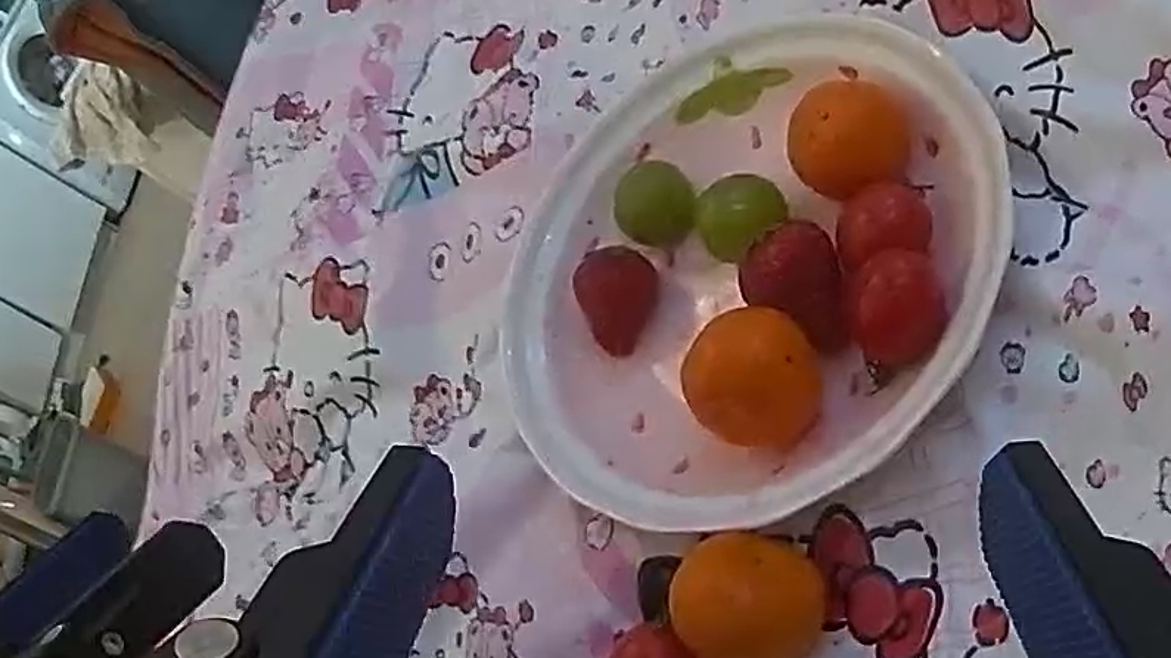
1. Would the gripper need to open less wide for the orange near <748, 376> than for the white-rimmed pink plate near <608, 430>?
Yes
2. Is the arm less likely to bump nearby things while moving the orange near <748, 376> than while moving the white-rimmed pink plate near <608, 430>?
Yes
